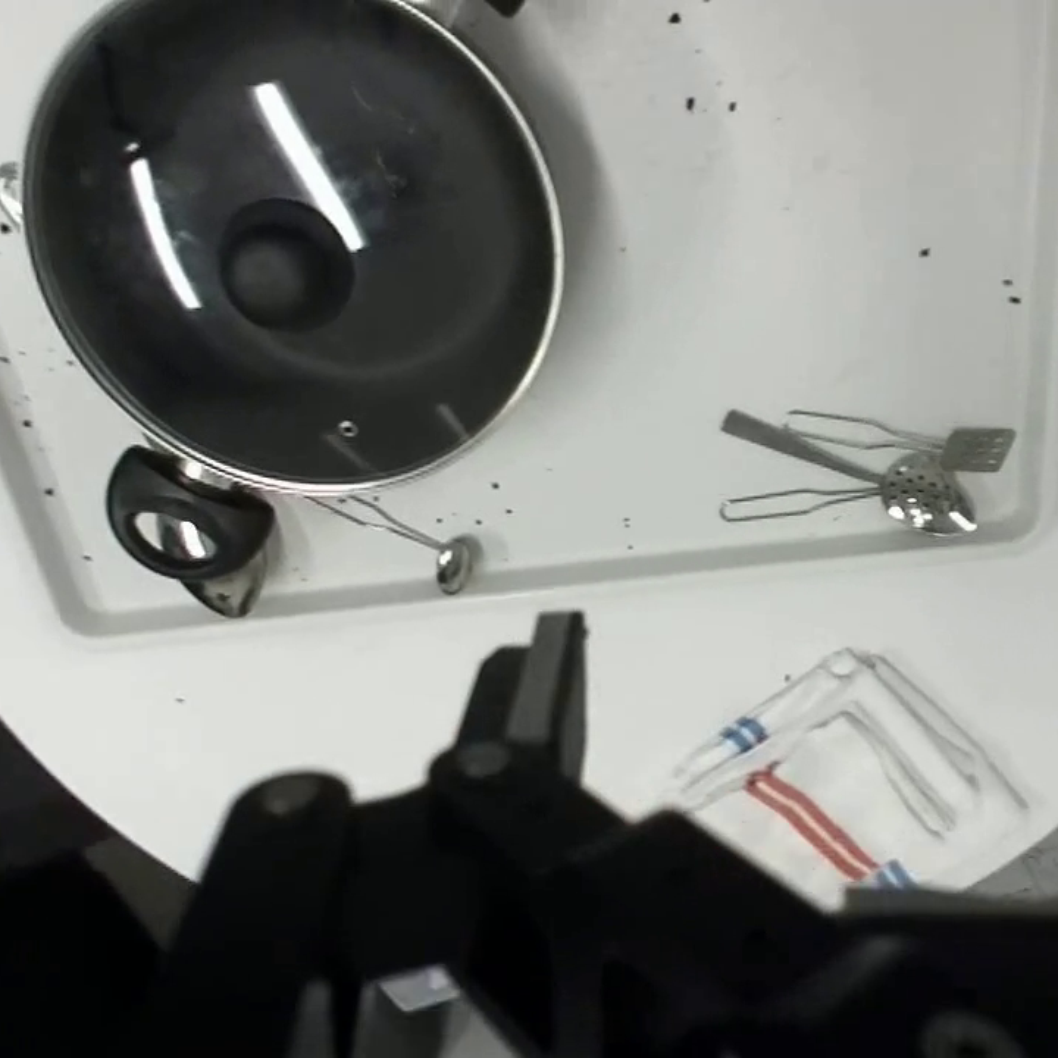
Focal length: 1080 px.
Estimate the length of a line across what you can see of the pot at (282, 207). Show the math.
Physical size ≈ 25.4 cm
Opposite edges: (59, 328), (544, 161)
Size in the image = √((544 - 59)² + (328 - 161)²) = 513 px
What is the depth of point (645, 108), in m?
0.587
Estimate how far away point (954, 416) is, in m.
0.650
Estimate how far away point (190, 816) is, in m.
0.793
